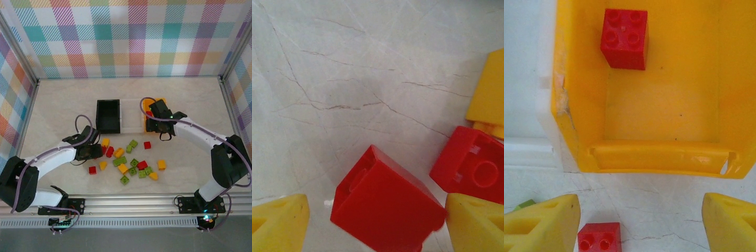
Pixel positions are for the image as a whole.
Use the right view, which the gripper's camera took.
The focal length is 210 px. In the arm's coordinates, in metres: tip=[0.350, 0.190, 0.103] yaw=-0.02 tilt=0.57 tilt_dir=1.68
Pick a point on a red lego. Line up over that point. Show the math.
Red lego: pixel (599, 242)
Going straight down, the gripper lands at: (648, 177)
Gap right in the picture ≈ -0.038 m
Gap up in the picture ≈ -0.048 m
Picture right, in the arm's axes = (cos(yaw), sin(yaw)) = (cos(-0.02), sin(-0.02)) = (1.000, -0.020)
Picture up, in the arm's axes = (-sin(yaw), cos(yaw)) = (0.020, 1.000)
Move = gap right × picture right + gap up × picture up = -0.038 × (1.000, -0.020) + (-0.048) × (0.020, 1.000) = (-0.039, -0.047) m
New position = tip + move = (0.350, 0.190) + (-0.039, -0.047) = (0.311, 0.143) m
Length of the move = √((-0.039)² + (-0.047)²) = 0.061 m
Lined up already (within 0.02 m)? 0.061 ≥ 0.02, so no
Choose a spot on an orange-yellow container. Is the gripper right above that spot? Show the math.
Orange-yellow container: pixel (744, 78)
Going straight down, the gripper lands at: (648, 177)
Gap right in the picture ≈ 0.063 m
Gap up in the picture ≈ 0.067 m
Picture right, in the arm's axes = (cos(yaw), sin(yaw)) = (cos(-0.02), sin(-0.02)) = (1.000, -0.020)
Picture up, in the arm's axes = (-sin(yaw), cos(yaw)) = (0.020, 1.000)
Move = gap right × picture right + gap up × picture up = 0.063 × (1.000, -0.020) + 0.067 × (0.020, 1.000) = (0.064, 0.066) m
New position = tip + move = (0.350, 0.190) + (0.064, 0.066) = (0.414, 0.256) m
Length of the move = √(0.064² + 0.066²) = 0.092 m
Lined up (within 0.02 m)? 0.092 ≥ 0.02, so no
